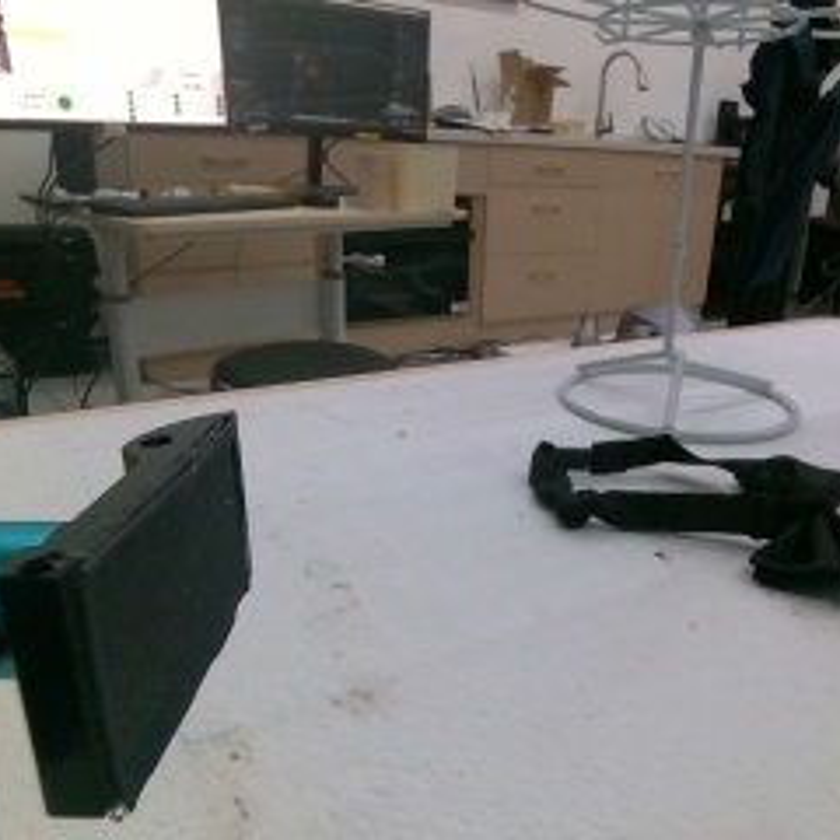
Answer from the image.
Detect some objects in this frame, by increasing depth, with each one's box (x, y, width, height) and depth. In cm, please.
1. black stool: [210, 340, 186, 52], 129.0 cm
2. black keyboard: [88, 192, 210, 25], 149.9 cm
3. computer monitor: [220, 0, 210, 140], 180.1 cm
4. wooden drawer cabinet: [98, 133, 210, 56], 223.3 cm
5. wooden drawer cabinet: [130, 234, 185, 60], 236.7 cm
6. wooden drawer cabinet: [486, 147, 120, 42], 279.6 cm
7. wooden drawer cabinet: [486, 189, 116, 67], 289.4 cm
8. cardboard box: [500, 49, 67, 77], 303.8 cm
9. wooden drawer cabinet: [483, 252, 112, 70], 306.2 cm

